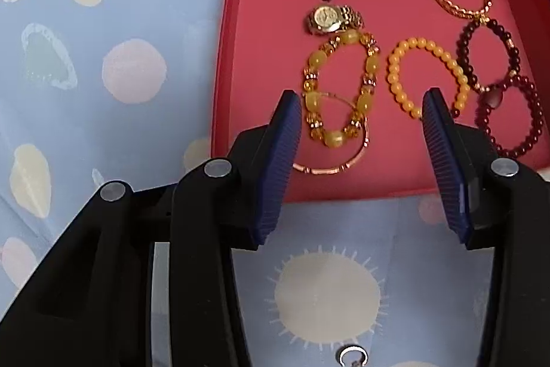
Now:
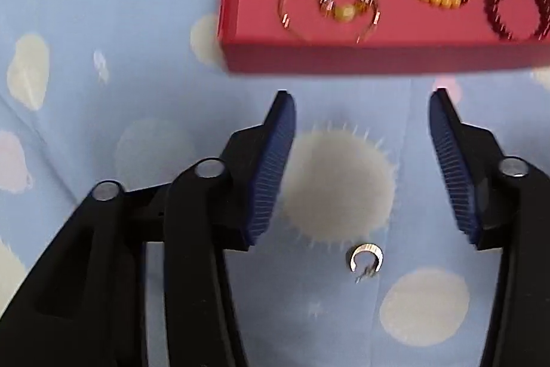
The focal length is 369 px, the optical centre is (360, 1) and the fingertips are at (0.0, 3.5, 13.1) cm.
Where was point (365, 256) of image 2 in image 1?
[352, 354]
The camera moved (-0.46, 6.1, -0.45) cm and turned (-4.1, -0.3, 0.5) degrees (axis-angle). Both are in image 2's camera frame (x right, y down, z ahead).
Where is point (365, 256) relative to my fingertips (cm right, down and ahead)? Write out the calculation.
Match in image 1: (352, 354)
Lens distortion: too large to triangulate
Depth by eye: about 15.5 cm
Right of the camera: about 0.2 cm
Down from the camera: about 13.0 cm
Offset = (right, down, depth) - fingertips = (0.2, 13.0, 15.5) - (0.0, 3.5, 13.1) = (0.2, 9.5, 2.4) cm
Between the fingers? no
